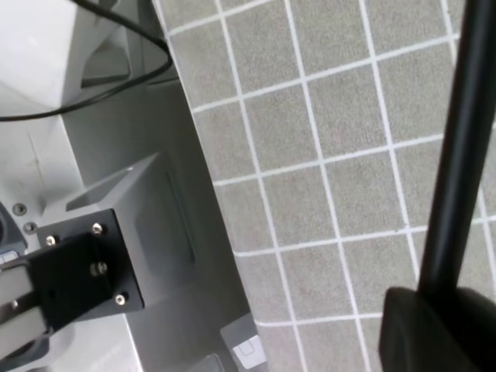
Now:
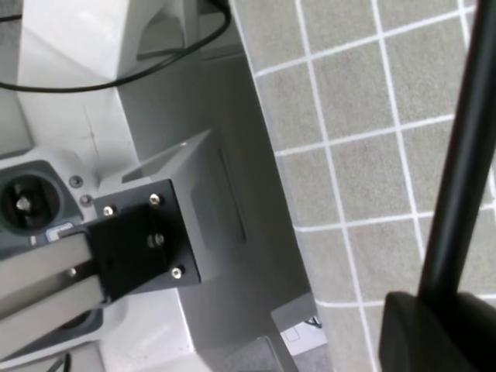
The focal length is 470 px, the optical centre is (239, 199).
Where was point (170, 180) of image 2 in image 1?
[112, 209]
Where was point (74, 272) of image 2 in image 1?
[16, 304]
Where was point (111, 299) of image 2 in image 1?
[54, 329]
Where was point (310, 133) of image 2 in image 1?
[244, 165]
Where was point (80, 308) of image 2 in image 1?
[24, 339]
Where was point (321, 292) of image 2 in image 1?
[259, 313]
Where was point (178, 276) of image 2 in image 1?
[122, 302]
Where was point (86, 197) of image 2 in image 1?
[30, 224]
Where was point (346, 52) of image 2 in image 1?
[274, 93]
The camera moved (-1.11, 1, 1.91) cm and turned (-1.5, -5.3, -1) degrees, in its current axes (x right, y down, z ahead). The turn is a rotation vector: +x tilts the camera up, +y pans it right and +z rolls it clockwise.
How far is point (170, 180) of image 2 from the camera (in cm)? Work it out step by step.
Match in image 1: (112, 209)
Lens distortion: small
Without the rotation = (112, 209) rotated by (1.5, 5.3, 1) degrees = (158, 195)
Shift in y = 195 − 180 = 15 px
Pixels from centre = 195 − 199 = -4 px
Depth = (focal length × move down − pixels from centre × move ahead) ÷ shift = (470 × 1 − (-4) × 1.91) ÷ 15 = (470 − (-7.64)) ÷ 15 = 477.64 ÷ 15 = 31.8 cm
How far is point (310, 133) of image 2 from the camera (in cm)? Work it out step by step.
Match in image 1: (244, 165)
Lens distortion: small
Without the rotation = (244, 165) rotated by (1.5, 5.3, 1) degrees = (288, 153)
Shift in x = 288 − 310 = -22 px
Pixels from centre = 288 − 239 = 49 px
Depth = (focal length × move right − pixels from centre × move ahead) ÷ shift = (470 × (-1.11) − 49 × 1.91) ÷ (-22) = (-521.7 − 93.59) ÷ (-22) = -615.29 ÷ (-22) = 28.0 cm
